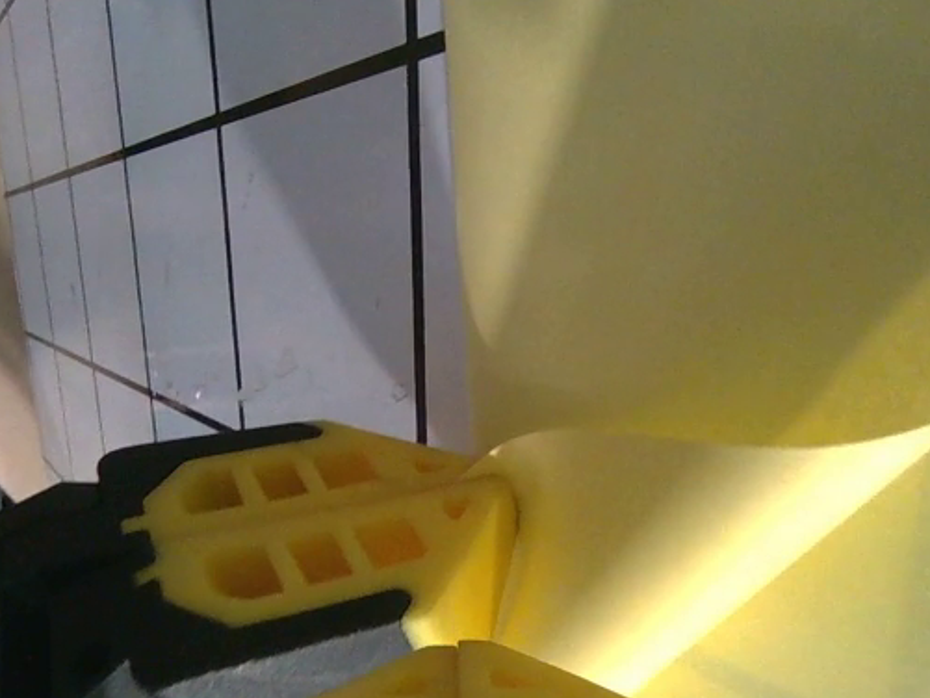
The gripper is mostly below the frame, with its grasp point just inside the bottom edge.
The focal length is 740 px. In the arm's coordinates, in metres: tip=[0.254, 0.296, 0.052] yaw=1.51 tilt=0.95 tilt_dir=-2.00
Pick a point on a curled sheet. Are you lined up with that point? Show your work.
Curled sheet: at (747, 175)
Going straight down, the gripper lands at: (631, 611)
Offset right in the picture ~ 0.014 m
Offset up in the picture ~ 0.063 m
Picture right, in the arm's axes = (cos(yaw), sin(yaw)) = (cos(1.51), sin(1.51)) = (0.061, 0.998)
Picture up, in the arm's axes = (-sin(yaw), cos(yaw)) = (-0.998, 0.061)
Move = offset right * picture right + offset up * picture up = 0.014 * (0.061, 0.998) + 0.063 * (-0.998, 0.061) = (-0.062, 0.018) m
Goal = tip + move = (0.254, 0.296) + (-0.062, 0.018) = (0.192, 0.314) m
Distance to move = sqrt((-0.062)**2 + 0.018**2) = 0.065 m
Lined up (within 0.02 m)? 0.065 >= 0.02, so no
